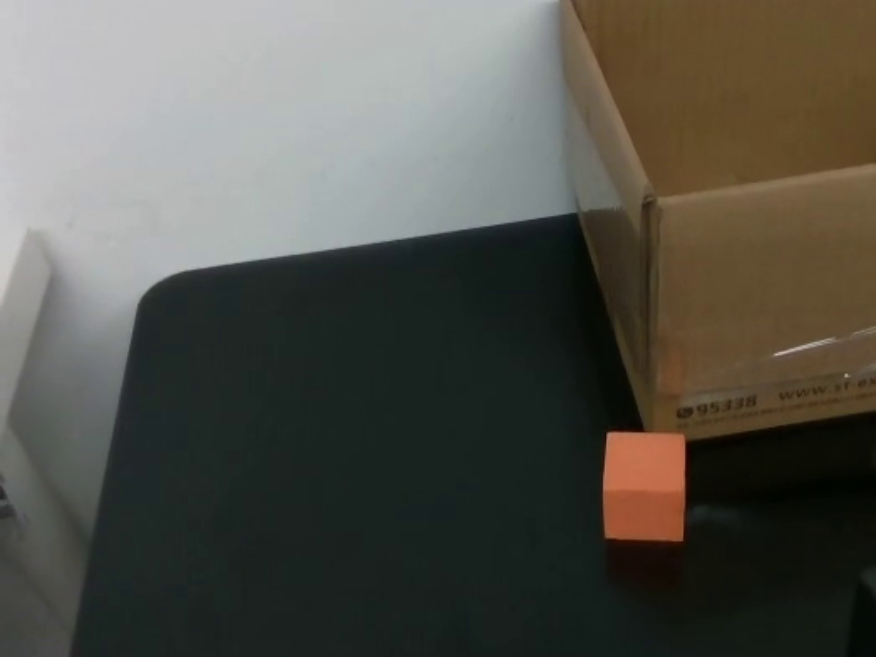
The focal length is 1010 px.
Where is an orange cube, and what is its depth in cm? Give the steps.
Location: (645, 463)
Opposite edges: (644, 433), (644, 540)
Size in the image = 540 - 433 = 107 px
True size ~ 5.0 cm
Distance = focal length * true size / size in the image = 1010 * 5.0 / 107 = 47.2 cm
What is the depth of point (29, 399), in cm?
72.1
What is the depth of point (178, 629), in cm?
46.3
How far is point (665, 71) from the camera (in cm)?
60.8
